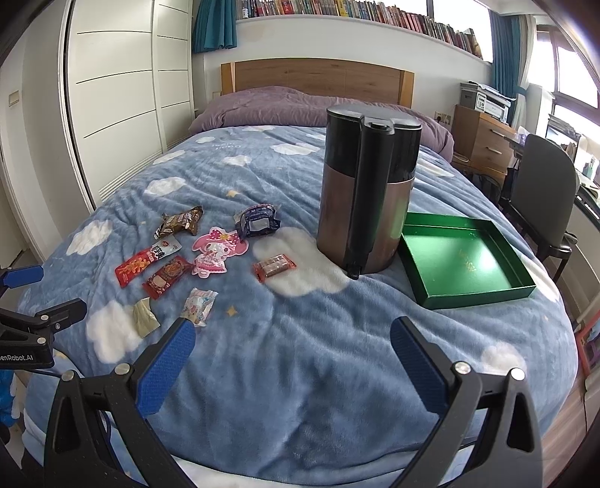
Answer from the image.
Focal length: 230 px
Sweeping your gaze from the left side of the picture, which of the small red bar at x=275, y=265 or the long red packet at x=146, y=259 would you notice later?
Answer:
the small red bar
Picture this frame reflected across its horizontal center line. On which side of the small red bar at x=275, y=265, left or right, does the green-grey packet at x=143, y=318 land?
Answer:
left
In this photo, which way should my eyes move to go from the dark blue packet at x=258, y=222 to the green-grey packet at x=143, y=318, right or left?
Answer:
left
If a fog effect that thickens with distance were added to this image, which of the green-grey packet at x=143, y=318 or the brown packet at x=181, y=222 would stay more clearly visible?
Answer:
the green-grey packet
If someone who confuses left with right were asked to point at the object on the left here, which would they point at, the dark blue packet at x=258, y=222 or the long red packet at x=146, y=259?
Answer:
the dark blue packet
